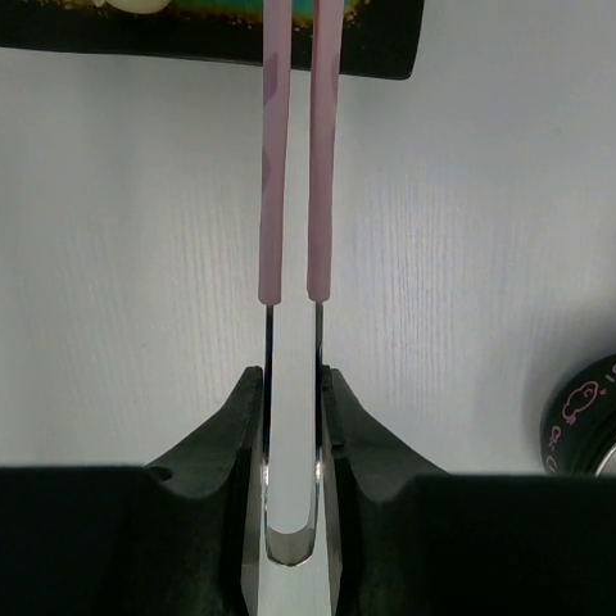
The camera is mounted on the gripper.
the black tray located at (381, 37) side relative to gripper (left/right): right
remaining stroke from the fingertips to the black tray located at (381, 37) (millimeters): 159
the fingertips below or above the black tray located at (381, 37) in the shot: below
